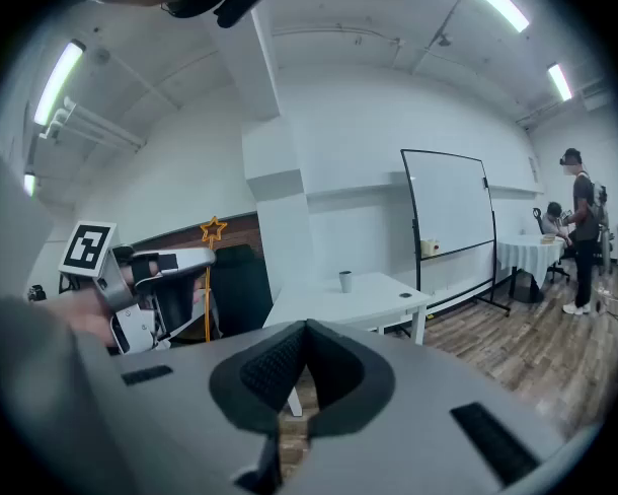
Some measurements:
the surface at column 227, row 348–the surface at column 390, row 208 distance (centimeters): 155.4
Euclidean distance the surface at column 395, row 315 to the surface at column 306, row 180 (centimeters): 110.7
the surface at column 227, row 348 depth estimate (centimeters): 6.5
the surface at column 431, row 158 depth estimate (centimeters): 98.1
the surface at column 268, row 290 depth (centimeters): 123.6
